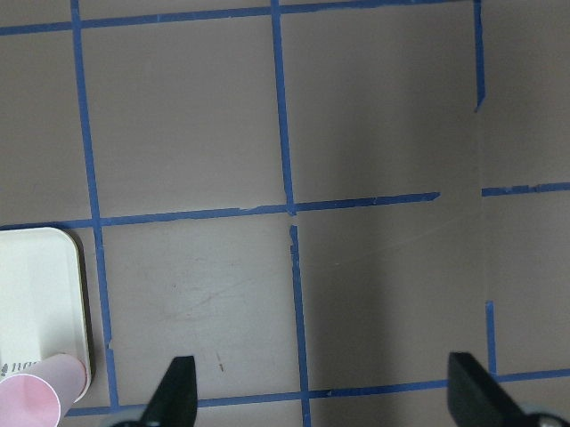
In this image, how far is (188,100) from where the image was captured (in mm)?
503

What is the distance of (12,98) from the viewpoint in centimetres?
50.0

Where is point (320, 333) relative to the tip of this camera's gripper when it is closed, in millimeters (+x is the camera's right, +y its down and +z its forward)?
(29, 92, 362)

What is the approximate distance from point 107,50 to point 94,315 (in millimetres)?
327

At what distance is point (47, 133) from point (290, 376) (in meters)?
0.427

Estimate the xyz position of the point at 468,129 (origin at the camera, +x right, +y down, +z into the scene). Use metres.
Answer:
(0.224, -0.106, 0.510)

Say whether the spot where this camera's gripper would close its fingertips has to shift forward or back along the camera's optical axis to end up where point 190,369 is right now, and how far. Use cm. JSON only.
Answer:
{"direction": "back", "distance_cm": 2.2}

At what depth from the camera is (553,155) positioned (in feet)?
1.683

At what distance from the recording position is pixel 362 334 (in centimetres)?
52.3

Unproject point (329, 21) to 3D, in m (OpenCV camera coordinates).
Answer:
(0.051, -0.234, 0.499)

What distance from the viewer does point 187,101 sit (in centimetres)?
50.3

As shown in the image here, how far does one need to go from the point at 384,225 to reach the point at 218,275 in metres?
0.216

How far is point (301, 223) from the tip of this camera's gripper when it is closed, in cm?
35.7

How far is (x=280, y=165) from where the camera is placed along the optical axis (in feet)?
1.671

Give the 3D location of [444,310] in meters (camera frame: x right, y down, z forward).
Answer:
(0.199, 0.121, 0.523)

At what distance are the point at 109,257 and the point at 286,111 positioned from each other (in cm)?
28.4

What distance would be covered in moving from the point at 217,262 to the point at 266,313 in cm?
8.9

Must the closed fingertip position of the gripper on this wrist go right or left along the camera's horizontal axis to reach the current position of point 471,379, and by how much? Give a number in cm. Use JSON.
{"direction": "right", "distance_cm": 4.4}

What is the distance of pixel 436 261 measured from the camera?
1.703ft

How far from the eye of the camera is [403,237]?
1.695ft

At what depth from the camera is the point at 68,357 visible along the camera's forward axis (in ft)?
1.663

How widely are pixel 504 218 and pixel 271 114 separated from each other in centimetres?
31.9
